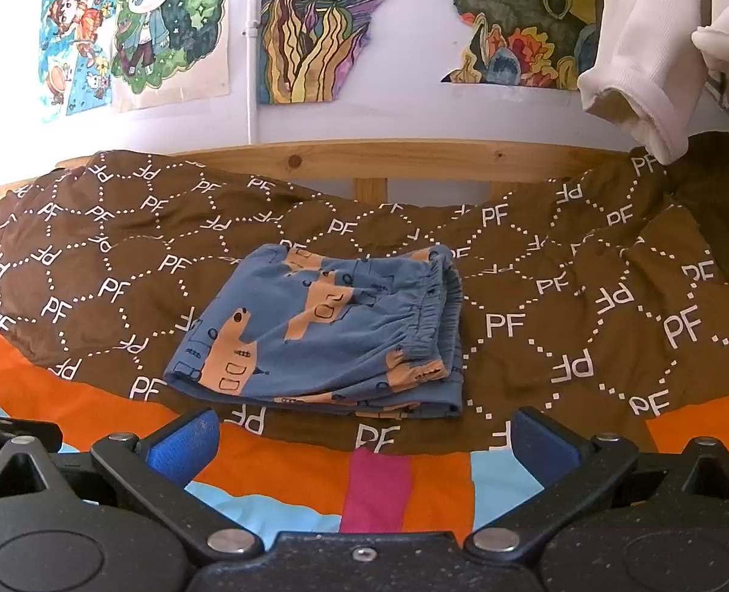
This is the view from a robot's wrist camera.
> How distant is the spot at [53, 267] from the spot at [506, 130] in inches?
24.4 inches
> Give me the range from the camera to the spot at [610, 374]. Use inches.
11.3 inches
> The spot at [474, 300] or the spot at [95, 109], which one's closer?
The spot at [474, 300]
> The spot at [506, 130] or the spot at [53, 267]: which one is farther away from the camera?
The spot at [506, 130]
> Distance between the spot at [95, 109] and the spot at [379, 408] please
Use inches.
31.9 inches
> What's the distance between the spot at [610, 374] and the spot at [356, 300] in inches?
8.1 inches
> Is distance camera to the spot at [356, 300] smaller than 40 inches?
Yes
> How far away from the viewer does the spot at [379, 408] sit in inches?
12.2 inches
